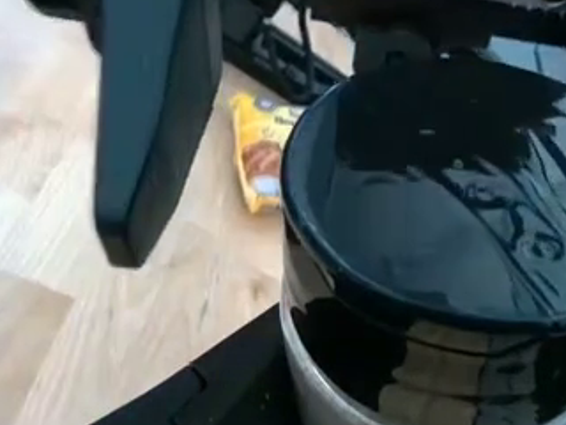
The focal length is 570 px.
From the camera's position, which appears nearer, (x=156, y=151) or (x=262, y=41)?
(x=156, y=151)

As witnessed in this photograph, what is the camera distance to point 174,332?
1.279 ft

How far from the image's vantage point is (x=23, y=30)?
451 millimetres

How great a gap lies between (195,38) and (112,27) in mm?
16

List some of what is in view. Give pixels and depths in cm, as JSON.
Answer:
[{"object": "jar", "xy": [480, 301], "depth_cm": 4.8}]

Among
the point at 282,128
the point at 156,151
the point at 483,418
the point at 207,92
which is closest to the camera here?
the point at 483,418

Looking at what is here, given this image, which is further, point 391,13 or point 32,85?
point 32,85

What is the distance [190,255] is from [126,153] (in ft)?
1.161

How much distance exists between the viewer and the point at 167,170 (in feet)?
0.283

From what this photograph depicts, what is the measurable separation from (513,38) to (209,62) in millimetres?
73

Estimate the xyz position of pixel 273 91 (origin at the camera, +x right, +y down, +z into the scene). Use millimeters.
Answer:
(-8, -119, 573)

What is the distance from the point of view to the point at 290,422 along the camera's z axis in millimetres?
86

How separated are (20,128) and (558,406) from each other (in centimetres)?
41.0

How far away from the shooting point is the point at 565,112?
6.7 centimetres

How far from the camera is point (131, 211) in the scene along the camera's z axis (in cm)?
7.5

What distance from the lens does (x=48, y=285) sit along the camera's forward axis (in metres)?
0.363

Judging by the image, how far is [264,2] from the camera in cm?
53.9

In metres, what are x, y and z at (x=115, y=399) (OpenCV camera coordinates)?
(-0.095, 0.108, 0.349)
